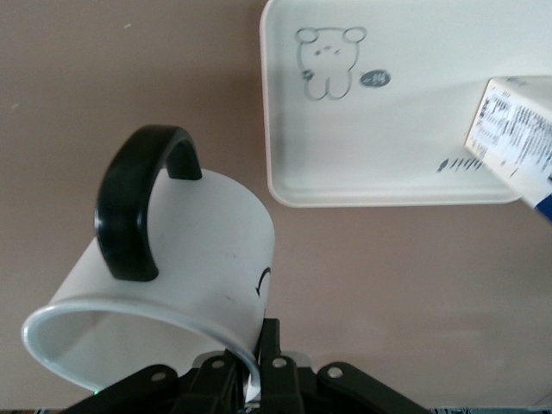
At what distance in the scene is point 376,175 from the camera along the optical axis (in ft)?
1.211

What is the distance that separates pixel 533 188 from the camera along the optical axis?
0.878 feet

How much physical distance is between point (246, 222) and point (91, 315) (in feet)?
0.294

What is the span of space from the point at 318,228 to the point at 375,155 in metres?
0.118

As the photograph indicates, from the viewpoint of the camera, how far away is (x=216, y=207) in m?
0.150

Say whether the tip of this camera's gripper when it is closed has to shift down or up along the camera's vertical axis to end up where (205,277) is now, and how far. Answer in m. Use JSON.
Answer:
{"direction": "up", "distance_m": 0.038}

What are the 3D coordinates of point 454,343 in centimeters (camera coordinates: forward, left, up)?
(58.5, -31.0, -23.5)

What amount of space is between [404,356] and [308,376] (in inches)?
22.92

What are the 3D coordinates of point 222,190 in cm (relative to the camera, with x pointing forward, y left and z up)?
(15.9, 2.7, 1.0)

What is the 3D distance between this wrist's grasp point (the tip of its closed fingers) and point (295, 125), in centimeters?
22.4

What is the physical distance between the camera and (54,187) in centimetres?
37.8

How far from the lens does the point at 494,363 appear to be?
24.81 inches

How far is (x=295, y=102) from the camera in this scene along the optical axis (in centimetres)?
31.7

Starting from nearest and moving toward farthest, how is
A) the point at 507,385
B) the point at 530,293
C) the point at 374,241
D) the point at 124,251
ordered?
the point at 124,251 → the point at 374,241 → the point at 530,293 → the point at 507,385

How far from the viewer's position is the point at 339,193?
1.259 feet

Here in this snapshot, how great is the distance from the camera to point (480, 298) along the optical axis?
1.669ft

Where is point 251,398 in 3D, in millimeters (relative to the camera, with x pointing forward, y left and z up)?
(131, 11, -74)

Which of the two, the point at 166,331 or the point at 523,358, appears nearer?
the point at 166,331

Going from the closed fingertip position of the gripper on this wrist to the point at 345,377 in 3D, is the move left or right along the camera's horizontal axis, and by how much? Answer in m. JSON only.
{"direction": "right", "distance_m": 0.032}

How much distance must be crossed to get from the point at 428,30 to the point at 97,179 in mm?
361

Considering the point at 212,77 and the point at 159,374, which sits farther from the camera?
the point at 212,77

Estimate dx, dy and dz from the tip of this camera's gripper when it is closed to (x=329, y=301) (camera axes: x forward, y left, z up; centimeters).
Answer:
(34.5, -8.8, -7.6)

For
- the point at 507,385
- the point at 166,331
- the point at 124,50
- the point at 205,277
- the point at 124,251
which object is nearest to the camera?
the point at 124,251

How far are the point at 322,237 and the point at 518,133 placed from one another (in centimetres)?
23.3

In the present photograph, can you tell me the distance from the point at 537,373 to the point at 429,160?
588 millimetres

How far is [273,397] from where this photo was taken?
3.60 inches
